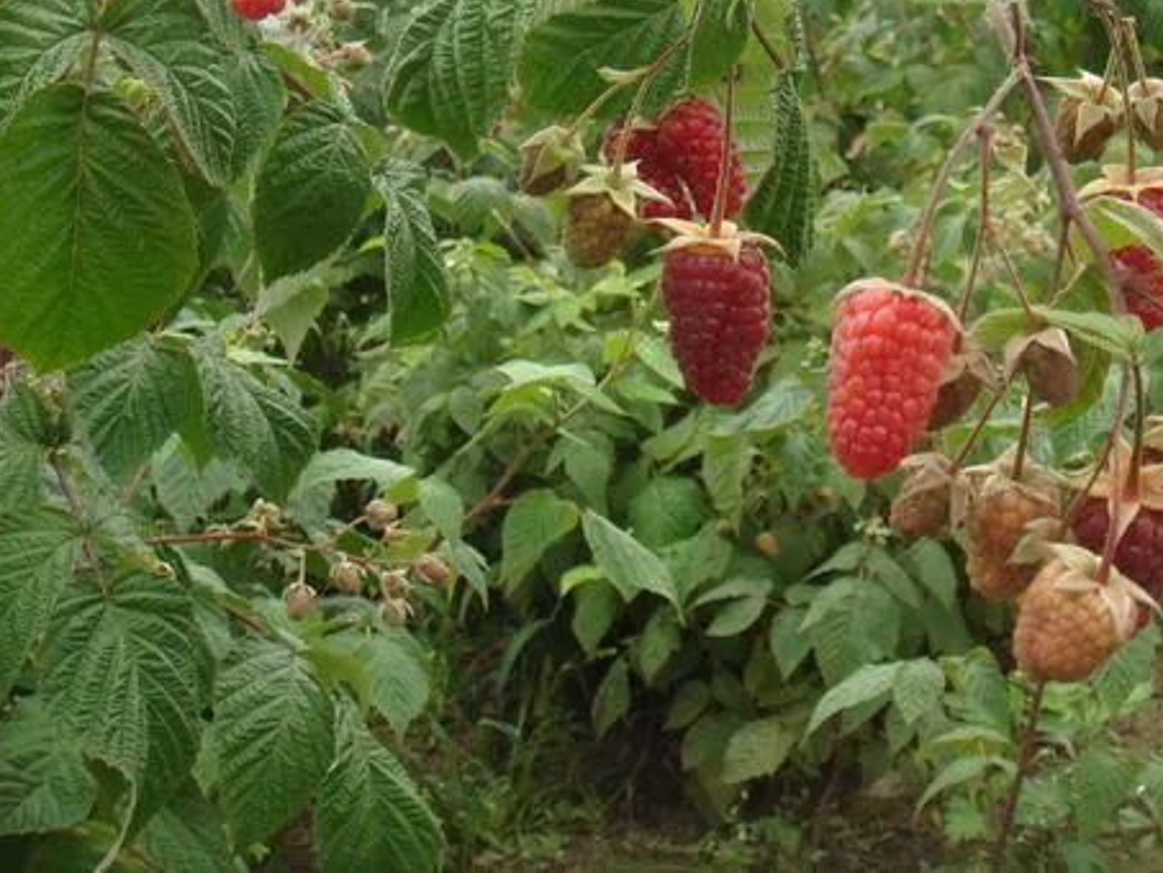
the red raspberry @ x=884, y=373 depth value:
0.49 m
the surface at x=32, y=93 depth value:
0.49 m
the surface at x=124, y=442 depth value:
0.65 m
